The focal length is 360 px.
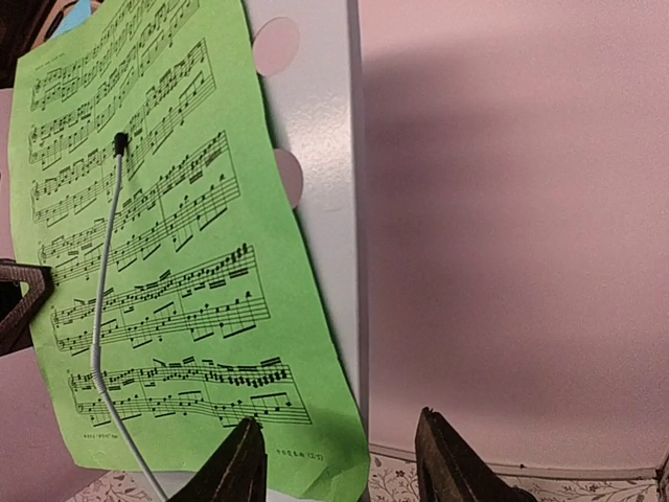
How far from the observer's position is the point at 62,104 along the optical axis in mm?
170

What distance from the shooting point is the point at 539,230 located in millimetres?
437

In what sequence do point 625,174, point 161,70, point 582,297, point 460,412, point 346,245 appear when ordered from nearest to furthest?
point 346,245
point 161,70
point 625,174
point 582,297
point 460,412

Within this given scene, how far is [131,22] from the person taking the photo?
137 millimetres

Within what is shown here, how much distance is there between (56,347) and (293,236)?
0.563ft

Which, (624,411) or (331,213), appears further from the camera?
(624,411)

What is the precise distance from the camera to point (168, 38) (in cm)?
12.2

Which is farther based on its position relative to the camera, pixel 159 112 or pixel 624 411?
pixel 624 411

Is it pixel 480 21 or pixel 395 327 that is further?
pixel 395 327

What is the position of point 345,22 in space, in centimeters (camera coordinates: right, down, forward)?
(0.3, -6.4, 8.8)

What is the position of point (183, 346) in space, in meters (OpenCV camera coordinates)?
(-0.061, 0.039, 0.130)

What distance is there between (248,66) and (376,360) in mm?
597

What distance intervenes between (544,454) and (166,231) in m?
0.697

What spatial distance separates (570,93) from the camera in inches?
14.41

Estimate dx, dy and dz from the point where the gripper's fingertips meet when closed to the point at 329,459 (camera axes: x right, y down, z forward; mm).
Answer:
(-4, 18, 11)

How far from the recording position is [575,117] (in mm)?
372

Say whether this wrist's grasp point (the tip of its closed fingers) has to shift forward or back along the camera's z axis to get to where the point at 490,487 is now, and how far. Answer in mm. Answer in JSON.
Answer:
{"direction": "back", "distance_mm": 38}

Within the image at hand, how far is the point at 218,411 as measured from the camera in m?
0.125

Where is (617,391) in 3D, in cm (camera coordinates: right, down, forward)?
(45.1, 22.9, 41.6)

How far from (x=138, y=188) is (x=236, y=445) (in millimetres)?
115

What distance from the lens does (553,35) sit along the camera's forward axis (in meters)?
0.351

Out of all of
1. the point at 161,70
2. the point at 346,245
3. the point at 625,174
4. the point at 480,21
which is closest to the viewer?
the point at 346,245

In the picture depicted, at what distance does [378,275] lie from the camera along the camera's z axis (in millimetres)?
583

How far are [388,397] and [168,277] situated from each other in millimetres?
604

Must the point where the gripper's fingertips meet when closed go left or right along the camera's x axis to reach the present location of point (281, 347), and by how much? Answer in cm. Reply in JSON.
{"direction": "left", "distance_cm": 1.8}

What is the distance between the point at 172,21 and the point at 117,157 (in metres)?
0.069

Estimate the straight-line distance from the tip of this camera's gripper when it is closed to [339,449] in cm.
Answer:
1.6
